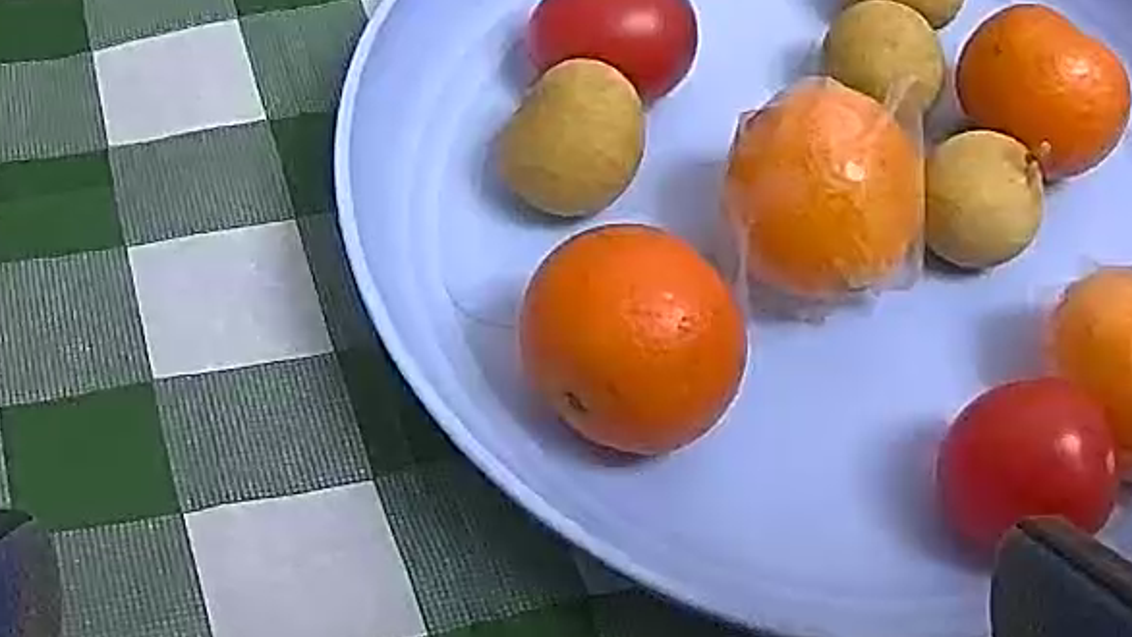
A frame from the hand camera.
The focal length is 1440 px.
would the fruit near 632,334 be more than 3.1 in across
Nope
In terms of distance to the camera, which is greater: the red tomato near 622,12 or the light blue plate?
red tomato
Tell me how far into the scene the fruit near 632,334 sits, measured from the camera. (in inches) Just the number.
8.9
